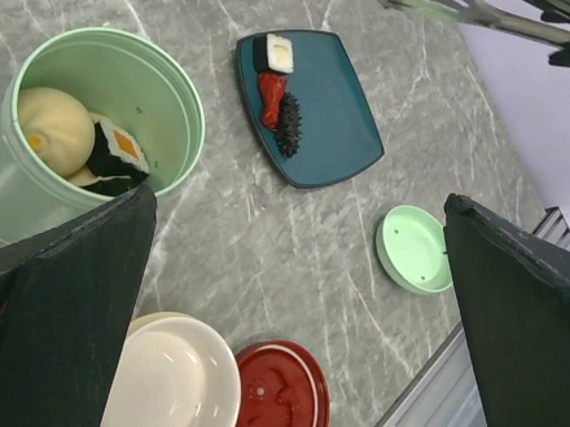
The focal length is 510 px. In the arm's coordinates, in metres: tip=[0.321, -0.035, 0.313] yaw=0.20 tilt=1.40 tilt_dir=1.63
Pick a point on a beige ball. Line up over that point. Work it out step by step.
Beige ball: pixel (56, 126)
Going straight down, the gripper lands at: (43, 313)
Offset right in the image ≈ -0.040 m (measured parallel to the ground, though from here the point appears right of the landing spot)
Offset up in the image ≈ 0.093 m
Image right, in the arm's axes = (cos(yaw), sin(yaw)) = (cos(0.20), sin(0.20)) = (0.980, 0.199)
Image up, in the arm's axes = (-sin(yaw), cos(yaw)) = (-0.199, 0.980)
Move = offset right × image right + offset up × image up = -0.040 × (0.980, 0.199) + 0.093 × (-0.199, 0.980) = (-0.058, 0.083) m
Goal = tip + move = (0.321, -0.035) + (-0.058, 0.083) = (0.263, 0.048) m
Length of the move = √((-0.058)² + 0.083²) = 0.101 m
Lined up already (within 0.02 m)? 0.101 ≥ 0.02, so no
